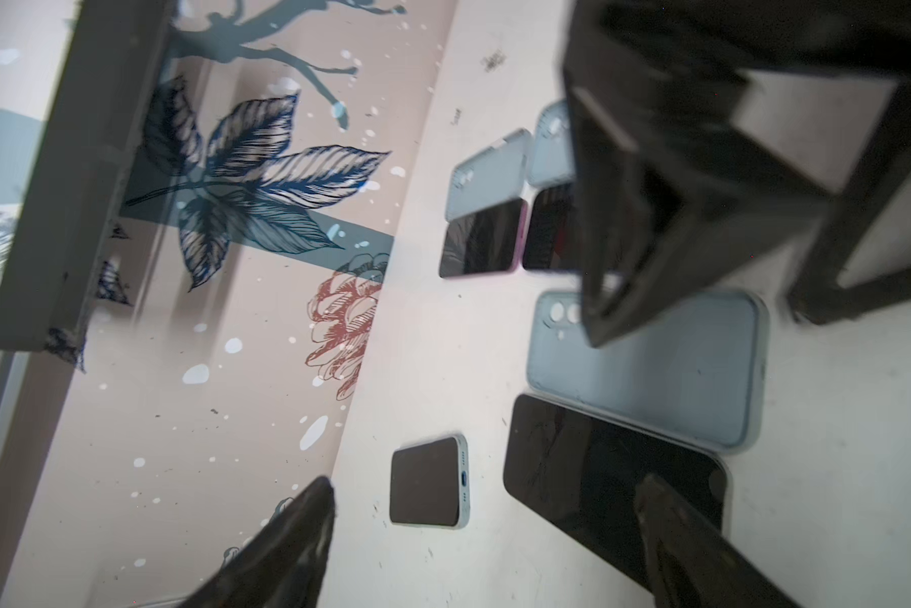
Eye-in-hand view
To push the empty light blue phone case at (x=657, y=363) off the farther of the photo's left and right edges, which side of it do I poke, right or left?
right

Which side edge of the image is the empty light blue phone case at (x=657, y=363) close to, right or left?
right

